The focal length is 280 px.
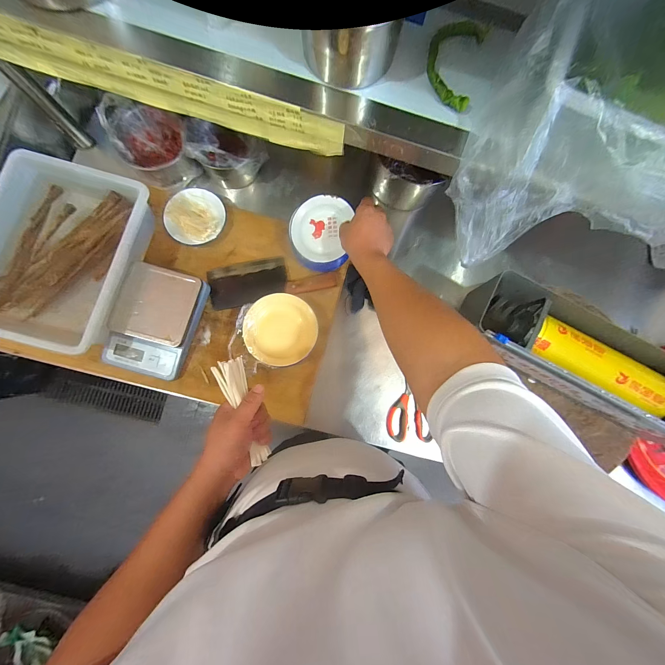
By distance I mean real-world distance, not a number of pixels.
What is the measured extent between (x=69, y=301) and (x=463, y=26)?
832mm

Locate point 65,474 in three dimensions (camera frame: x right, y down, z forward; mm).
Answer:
(-1210, 645, 1284)

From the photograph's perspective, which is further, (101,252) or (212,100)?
(101,252)

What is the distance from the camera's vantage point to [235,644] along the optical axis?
0.575 ft

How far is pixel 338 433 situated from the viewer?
64.2 centimetres

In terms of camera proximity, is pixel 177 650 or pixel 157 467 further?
pixel 157 467

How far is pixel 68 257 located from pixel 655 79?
957 millimetres

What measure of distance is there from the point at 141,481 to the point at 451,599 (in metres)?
1.628

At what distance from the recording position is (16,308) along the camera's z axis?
567 mm

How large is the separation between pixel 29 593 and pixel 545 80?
203.2cm

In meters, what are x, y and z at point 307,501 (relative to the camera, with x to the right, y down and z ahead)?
(-0.028, 0.187, 0.314)

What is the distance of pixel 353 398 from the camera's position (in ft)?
2.168

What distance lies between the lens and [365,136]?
42.8 centimetres

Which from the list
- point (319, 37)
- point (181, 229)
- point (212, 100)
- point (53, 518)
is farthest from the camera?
point (53, 518)

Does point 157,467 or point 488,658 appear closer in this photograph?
point 488,658

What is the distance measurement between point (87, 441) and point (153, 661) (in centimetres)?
157.8

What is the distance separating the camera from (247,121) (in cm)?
45.6

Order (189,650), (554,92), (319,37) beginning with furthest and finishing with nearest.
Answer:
1. (319,37)
2. (554,92)
3. (189,650)

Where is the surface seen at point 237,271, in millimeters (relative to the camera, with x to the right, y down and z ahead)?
(-216, -138, 646)

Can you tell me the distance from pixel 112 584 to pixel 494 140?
69.6 centimetres

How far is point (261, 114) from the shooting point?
1.431 feet

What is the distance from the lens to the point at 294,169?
738 mm

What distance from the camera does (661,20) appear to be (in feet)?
1.028
